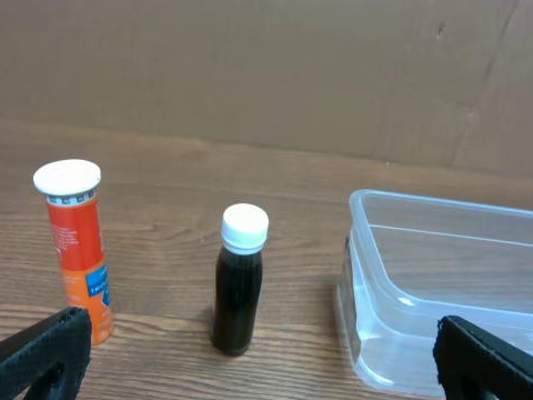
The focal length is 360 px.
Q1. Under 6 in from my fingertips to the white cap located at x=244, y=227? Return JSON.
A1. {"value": true}

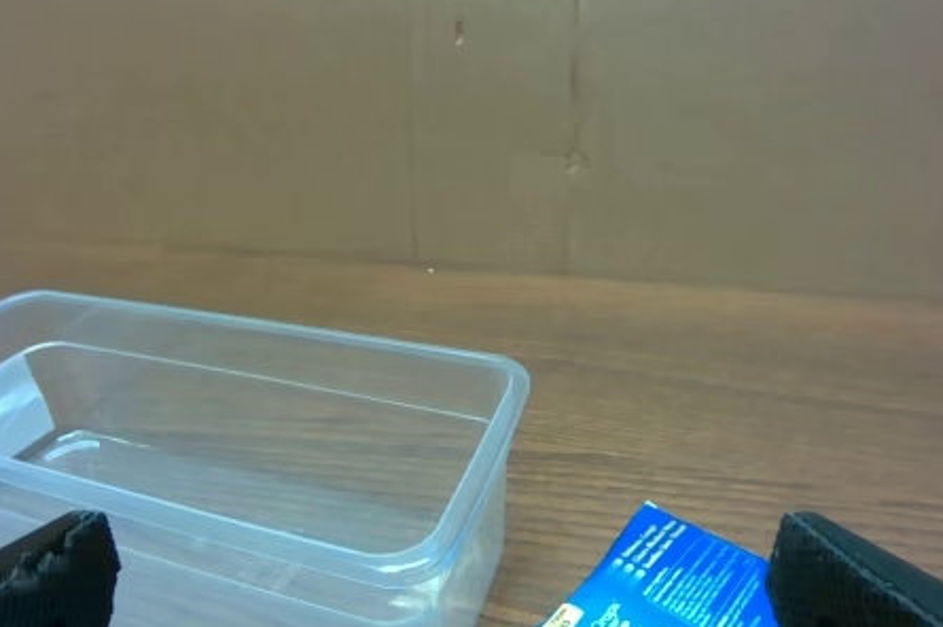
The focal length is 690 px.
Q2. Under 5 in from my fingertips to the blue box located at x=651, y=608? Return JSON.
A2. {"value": false}

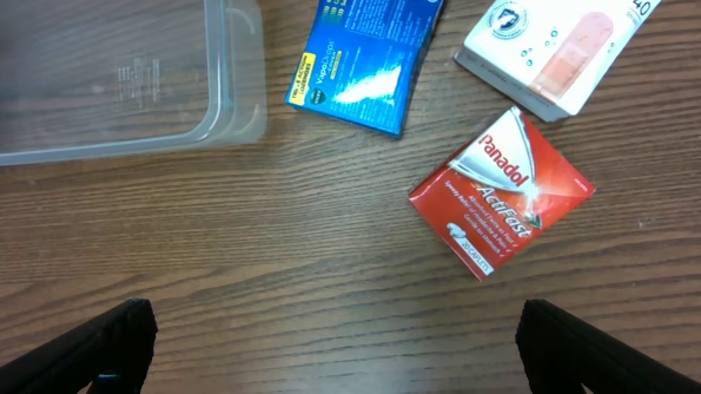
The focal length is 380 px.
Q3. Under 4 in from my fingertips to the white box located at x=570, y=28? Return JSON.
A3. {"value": false}

